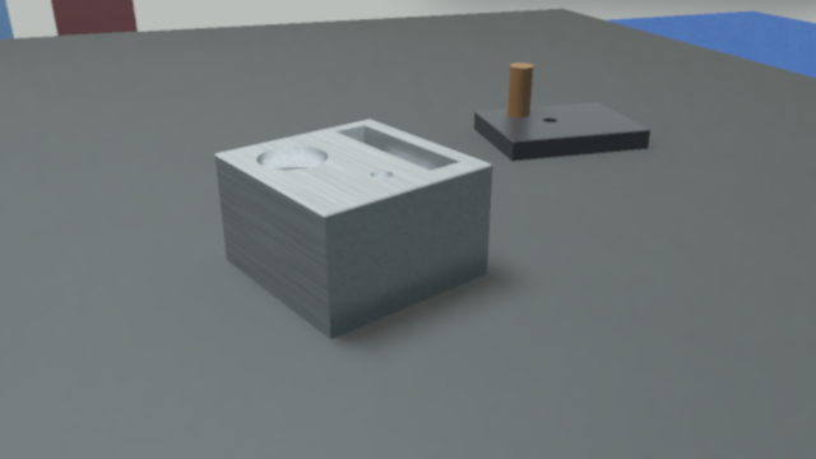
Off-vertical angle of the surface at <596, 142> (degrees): 1
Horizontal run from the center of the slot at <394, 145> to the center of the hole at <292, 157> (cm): 4.4
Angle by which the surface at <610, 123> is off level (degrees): 0
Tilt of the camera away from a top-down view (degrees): 65
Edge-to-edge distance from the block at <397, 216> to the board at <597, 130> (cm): 11.3
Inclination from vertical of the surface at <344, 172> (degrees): 90
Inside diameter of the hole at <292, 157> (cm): 2.9
